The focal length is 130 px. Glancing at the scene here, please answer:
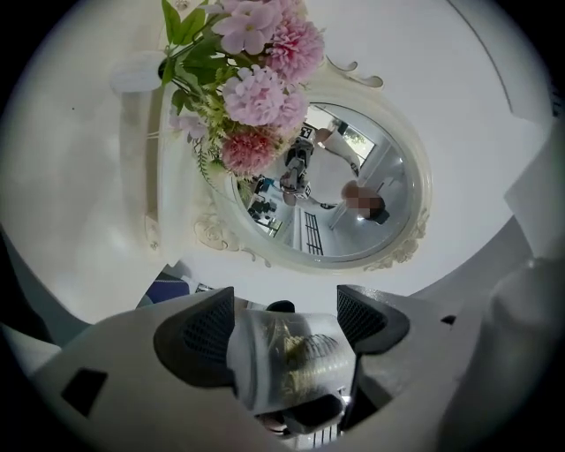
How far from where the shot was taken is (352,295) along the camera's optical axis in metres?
0.067

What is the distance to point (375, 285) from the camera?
0.503m

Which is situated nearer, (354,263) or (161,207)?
(161,207)

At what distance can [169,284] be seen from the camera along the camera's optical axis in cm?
53.5

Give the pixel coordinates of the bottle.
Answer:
(291, 357)

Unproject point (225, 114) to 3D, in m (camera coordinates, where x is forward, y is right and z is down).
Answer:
(0.069, -0.039, -0.072)

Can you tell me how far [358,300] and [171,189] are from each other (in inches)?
14.27

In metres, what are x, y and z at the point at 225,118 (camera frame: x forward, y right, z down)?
(0.072, -0.040, -0.071)

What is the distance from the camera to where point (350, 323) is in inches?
2.64

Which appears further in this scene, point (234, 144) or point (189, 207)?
point (189, 207)

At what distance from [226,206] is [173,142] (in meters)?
0.199

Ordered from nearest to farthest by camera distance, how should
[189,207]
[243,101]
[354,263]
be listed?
[243,101] < [189,207] < [354,263]

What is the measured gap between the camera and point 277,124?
0.094 meters

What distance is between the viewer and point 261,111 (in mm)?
71

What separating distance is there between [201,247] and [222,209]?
0.214 metres

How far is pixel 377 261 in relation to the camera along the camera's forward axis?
40.4 centimetres

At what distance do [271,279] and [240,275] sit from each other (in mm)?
145

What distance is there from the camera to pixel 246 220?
0.388 meters
